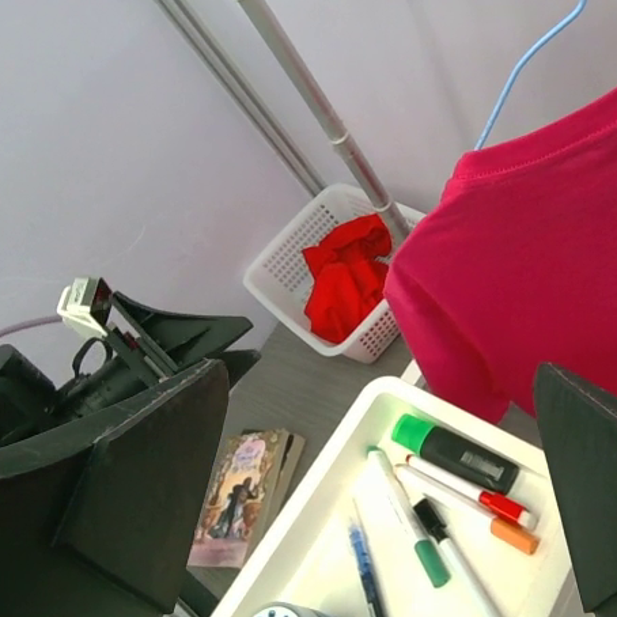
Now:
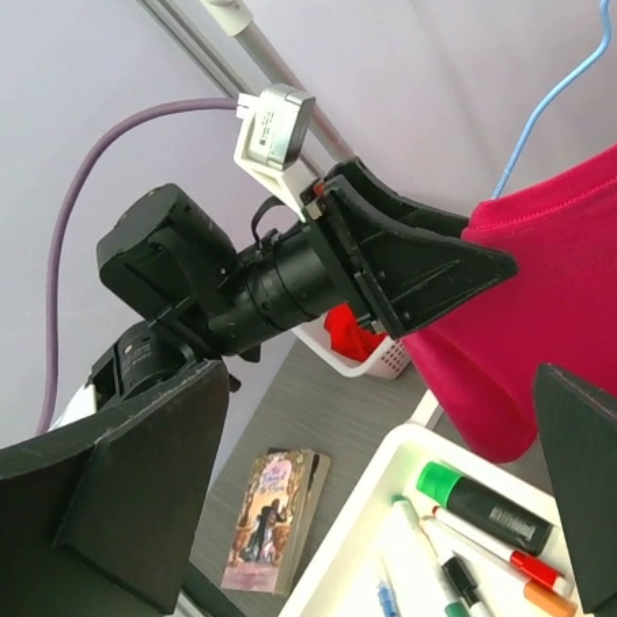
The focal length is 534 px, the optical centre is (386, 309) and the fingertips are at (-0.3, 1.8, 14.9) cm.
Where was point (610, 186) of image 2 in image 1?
[583, 144]
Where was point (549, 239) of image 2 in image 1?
[526, 195]
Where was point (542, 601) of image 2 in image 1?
[508, 534]
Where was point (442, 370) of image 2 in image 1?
[420, 324]
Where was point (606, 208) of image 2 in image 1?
[579, 166]
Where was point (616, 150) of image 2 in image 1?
[589, 109]
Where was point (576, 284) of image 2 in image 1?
[550, 244]
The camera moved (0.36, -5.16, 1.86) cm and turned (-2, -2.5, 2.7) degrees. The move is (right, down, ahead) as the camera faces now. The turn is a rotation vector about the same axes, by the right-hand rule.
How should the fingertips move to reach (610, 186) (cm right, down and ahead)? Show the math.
In image 1: (583, 144)
Lens distortion: small
With the camera's turn undone = (583, 144) rotated by (2, 2.5, -2.7) degrees = (604, 110)
Disparity in y = 110 - 186 = -76 px
Pixels from centre = 110 - 309 = -199 px
Depth = (focal length × move down - pixels from centre × move ahead) / disparity = (534 × (-5.16) - (-199) × 1.86) / (-76) = (-2755.44 - (-370.14)) / (-76) = -2385.3 / (-76) = 31.4 cm
Right of the camera = (x - centre x) × depth / focal length = (610 - 386) × 31.4 / 534 = 13.2 cm
Down from the camera = (y - centre y) × depth / focal length = (186 - 309) × 31.4 / 534 = -7.2 cm
Offset = (right, down, depth) - fingertips = (13.2, -7.2, 31.4) - (-0.3, 1.8, 14.9) = (13.5, -9.0, 16.5) cm
Is that point where the fingertips would close? no
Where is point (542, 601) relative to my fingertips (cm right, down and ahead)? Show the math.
In image 1: (508, 534)
Lens distortion: small
With the camera's turn undone = (508, 534) rotated by (2, 2.5, -2.7) degrees = (541, 508)
Disparity in y = 508 - 601 = -93 px
Pixels from centre = 508 - 309 = 199 px
Depth = (focal length × move down - pixels from centre × move ahead) / disparity = (534 × (-5.16) - 199 × 1.86) / (-93) = (-2755.44 - 370.14) / (-93) = -3125.58 / (-93) = 33.6 cm
Right of the camera ≈ 10.0 cm
Down from the camera ≈ 18.6 cm
Offset = (right, down, depth) - fingertips = (10.0, 18.6, 33.6) - (-0.3, 1.8, 14.9) = (10.3, 16.8, 18.7) cm
Is that point where the fingertips would close? no
